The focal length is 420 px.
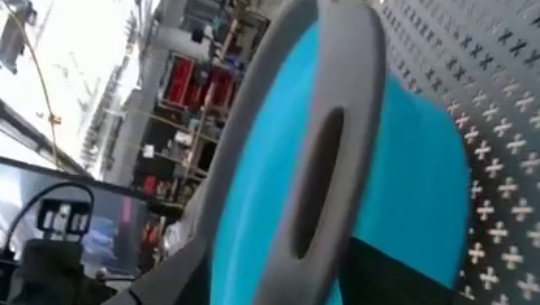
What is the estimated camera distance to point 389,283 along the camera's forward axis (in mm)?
79

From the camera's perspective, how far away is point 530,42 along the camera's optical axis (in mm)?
167

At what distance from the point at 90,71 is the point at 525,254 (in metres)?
4.492

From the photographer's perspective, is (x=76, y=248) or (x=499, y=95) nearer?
(x=499, y=95)

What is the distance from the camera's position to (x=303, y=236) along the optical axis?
9.6cm

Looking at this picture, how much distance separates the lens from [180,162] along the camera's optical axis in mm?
4792

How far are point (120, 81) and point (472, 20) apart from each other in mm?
4644

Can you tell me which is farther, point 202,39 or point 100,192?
point 202,39

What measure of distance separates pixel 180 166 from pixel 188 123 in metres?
0.535

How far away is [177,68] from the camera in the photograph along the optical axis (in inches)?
198.27

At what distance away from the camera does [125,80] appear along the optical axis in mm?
4532

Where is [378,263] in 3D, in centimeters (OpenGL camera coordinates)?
(2.2, -2.3, -8.8)

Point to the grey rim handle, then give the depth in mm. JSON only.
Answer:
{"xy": [320, 180], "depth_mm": 98}

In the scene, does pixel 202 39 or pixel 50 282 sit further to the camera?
pixel 202 39

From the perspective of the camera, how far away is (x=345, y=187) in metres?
0.087

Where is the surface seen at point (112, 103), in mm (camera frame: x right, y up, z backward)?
(-1668, 513, -4394)

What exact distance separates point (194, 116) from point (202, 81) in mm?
440

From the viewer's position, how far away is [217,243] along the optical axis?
0.241 metres
